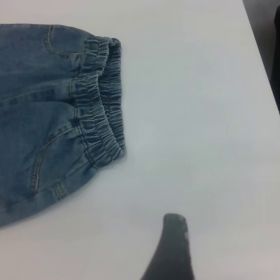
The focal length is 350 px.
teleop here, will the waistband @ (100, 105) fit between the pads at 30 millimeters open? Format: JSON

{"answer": false}

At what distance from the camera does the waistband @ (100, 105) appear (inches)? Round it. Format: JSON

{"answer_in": 20}

